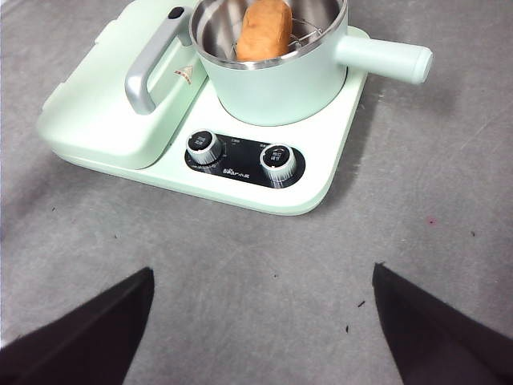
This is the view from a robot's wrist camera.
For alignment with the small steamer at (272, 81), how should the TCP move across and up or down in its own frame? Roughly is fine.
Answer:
You'd move 1cm right and 5cm up.
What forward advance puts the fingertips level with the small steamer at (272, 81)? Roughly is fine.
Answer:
Close to 25cm.
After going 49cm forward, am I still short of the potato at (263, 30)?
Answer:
No
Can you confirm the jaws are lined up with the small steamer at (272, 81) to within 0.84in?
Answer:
No
